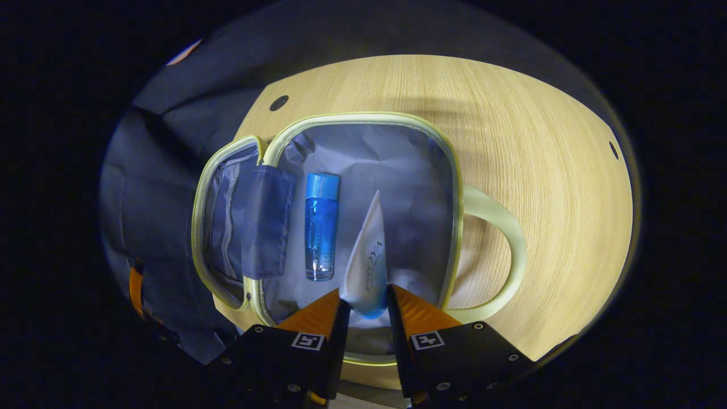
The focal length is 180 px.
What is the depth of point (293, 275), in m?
0.220
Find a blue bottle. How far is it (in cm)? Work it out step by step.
Position in the image: (321, 188)
Opposite edges: (305, 226), (336, 228)
Apparent span = √((336 - 305)² + (228 - 226)²) = 31 px
Actual span ≈ 3.6 cm
Depth = focal length × actual span / apparent span = 180 × 3.6 / 31 = 20.9 cm
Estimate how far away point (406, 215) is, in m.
0.192
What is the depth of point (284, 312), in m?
0.203
